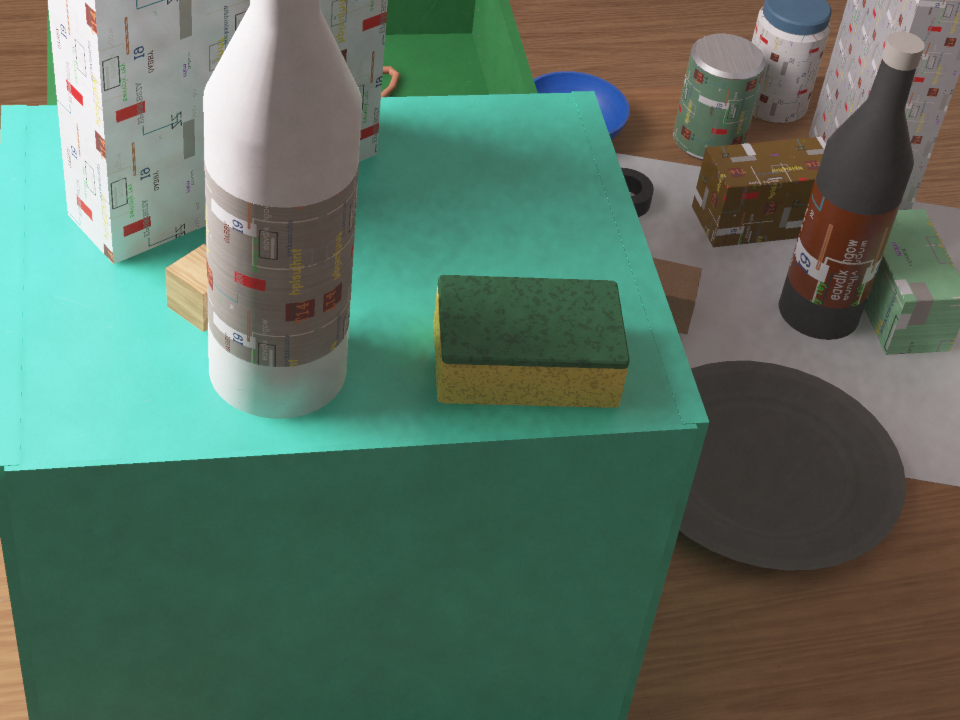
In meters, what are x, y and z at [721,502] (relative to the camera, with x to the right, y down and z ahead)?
(0.199, 0.117, 1.436)

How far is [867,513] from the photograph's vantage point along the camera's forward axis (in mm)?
1433

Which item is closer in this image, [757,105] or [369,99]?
[369,99]

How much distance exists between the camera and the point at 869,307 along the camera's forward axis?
5.295 feet

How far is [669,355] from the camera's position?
100.7cm

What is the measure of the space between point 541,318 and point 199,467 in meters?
0.203

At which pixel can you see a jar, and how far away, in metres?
(789, 56), 1.751 metres

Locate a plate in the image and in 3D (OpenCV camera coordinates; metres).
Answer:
[789, 470], at (0.261, 0.093, 1.468)

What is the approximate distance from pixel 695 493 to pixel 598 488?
1.511 ft

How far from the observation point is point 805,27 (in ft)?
5.675

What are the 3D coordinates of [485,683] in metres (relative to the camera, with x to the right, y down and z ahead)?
(0.004, 0.207, 1.117)

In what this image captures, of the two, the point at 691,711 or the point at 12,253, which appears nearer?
the point at 12,253

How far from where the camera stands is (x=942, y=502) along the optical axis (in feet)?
4.808

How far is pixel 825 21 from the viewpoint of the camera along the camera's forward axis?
173.7cm

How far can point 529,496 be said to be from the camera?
987mm

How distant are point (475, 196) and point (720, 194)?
591mm

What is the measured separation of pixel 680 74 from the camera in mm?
3109

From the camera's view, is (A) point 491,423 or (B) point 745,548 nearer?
(A) point 491,423

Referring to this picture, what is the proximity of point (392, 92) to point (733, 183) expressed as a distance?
0.407 meters
